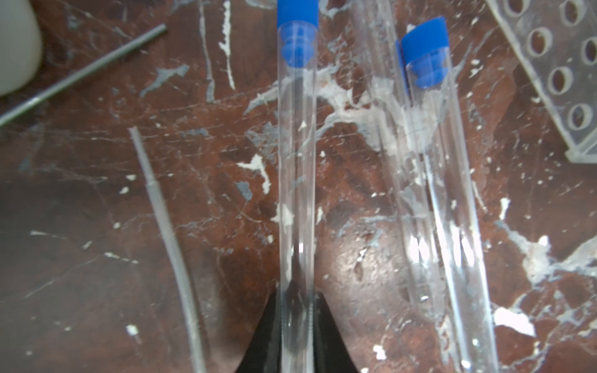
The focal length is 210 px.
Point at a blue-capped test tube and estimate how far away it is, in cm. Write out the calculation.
Position in the image: (436, 123)
Opposite edges: (431, 200), (473, 194)
Span in pixels = √((473 − 431)² + (200 − 194)²) = 42 px
Actual span ≈ 2.1 cm
Depth = focal length × actual span ÷ span in pixels = 210 × 2.1 ÷ 42 = 10.5 cm
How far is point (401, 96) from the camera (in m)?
0.09
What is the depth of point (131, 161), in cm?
8.7
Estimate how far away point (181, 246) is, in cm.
9.2
